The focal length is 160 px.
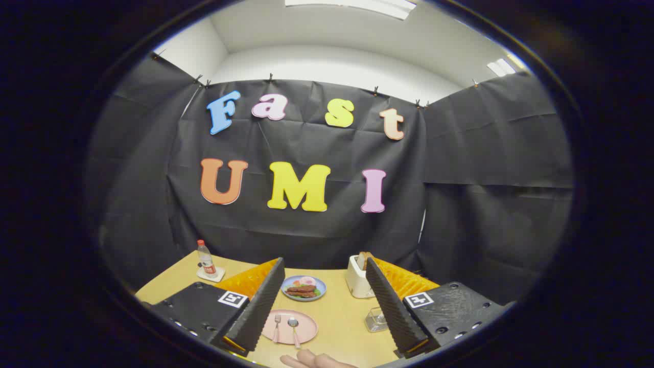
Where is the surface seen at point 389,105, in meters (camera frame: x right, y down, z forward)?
(0.420, -0.684, 1.010)

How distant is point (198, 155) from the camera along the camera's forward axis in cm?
77.3

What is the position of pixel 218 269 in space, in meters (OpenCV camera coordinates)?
(-0.555, 0.466, 0.560)

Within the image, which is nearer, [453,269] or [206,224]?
[453,269]

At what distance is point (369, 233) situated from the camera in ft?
3.276

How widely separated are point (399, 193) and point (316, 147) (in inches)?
24.68

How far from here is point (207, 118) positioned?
0.780 meters

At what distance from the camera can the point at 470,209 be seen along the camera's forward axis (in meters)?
0.637

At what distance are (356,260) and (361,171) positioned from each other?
0.582 metres

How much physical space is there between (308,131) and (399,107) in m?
0.734

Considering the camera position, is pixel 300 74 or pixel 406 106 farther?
pixel 406 106

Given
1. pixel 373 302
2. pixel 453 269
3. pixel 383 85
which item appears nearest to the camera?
pixel 373 302

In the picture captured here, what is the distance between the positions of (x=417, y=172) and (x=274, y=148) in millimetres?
940

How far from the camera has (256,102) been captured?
2.773ft

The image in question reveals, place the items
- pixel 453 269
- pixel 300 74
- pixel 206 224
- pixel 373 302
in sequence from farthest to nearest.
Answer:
pixel 300 74 → pixel 206 224 → pixel 453 269 → pixel 373 302

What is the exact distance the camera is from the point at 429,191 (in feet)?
3.273

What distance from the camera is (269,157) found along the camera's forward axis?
87.5 cm

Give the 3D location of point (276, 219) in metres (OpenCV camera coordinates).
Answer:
(-0.315, 0.211, 0.884)

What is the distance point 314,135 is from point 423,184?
82.7 cm

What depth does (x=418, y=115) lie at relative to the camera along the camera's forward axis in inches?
41.07

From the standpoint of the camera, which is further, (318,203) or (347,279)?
(318,203)

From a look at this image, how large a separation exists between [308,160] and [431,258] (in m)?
1.077

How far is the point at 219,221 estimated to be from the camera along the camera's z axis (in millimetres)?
803
